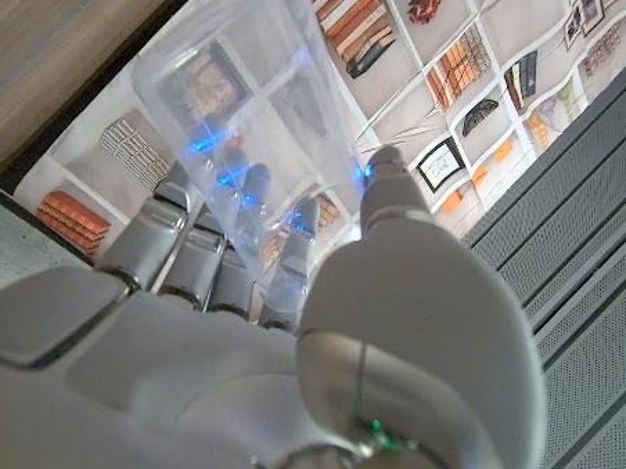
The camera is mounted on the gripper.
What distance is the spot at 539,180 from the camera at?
approximately 176.5 cm

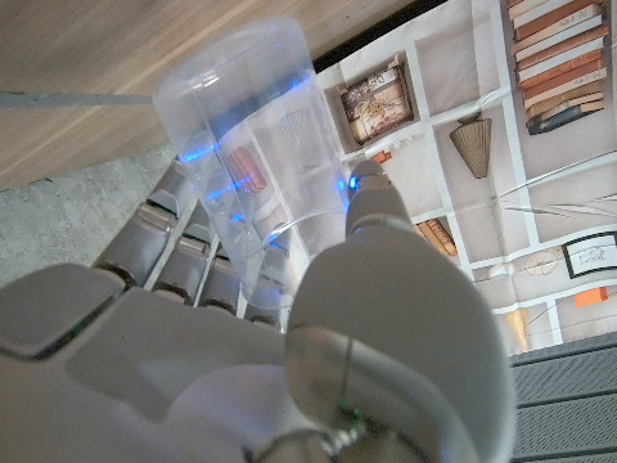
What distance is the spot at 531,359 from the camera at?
approximately 154.6 cm

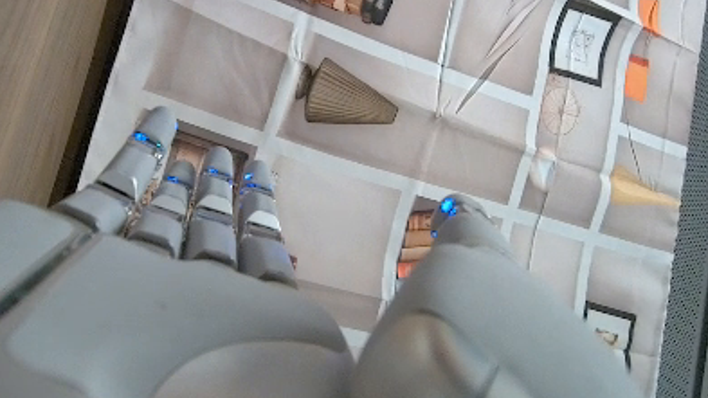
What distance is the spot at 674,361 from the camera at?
approximately 131.6 cm

